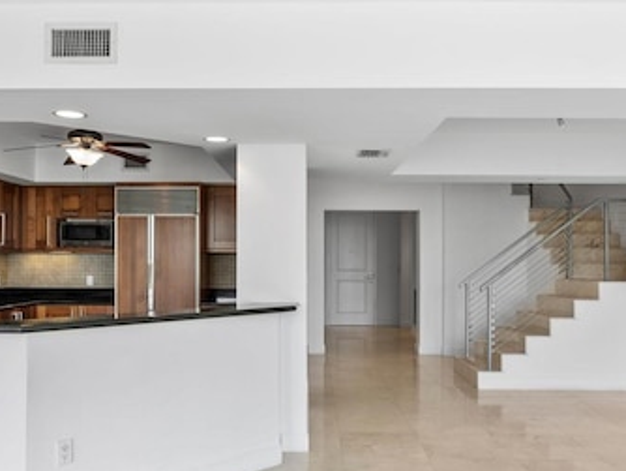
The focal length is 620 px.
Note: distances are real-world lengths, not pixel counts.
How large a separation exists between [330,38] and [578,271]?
19.8 feet

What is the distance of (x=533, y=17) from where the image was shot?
9.94 feet

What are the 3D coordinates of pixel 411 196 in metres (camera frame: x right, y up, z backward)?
(1.40, 0.56, -9.01)

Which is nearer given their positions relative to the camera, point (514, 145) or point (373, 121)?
point (373, 121)

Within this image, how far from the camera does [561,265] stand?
8.41m

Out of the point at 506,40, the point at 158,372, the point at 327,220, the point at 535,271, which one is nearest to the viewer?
the point at 506,40

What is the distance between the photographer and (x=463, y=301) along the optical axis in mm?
8944

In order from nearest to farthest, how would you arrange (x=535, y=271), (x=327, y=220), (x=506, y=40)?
1. (x=506, y=40)
2. (x=535, y=271)
3. (x=327, y=220)

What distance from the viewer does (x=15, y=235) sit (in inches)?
275

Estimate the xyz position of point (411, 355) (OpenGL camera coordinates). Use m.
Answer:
(1.40, -1.72, -8.89)

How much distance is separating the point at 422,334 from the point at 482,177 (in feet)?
10.3

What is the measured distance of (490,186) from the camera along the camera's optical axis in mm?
9205

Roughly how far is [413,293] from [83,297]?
5991mm

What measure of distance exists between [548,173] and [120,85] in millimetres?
4722

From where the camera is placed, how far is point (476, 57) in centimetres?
301

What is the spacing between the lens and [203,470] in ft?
12.3

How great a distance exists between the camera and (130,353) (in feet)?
11.3

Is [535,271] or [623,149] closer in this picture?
[623,149]

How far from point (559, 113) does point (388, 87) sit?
3.96ft

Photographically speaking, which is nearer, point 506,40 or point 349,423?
point 506,40

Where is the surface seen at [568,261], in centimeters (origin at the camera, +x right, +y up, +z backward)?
(311, -33, -771)

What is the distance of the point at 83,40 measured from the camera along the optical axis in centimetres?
298

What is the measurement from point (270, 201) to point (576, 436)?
3035 millimetres
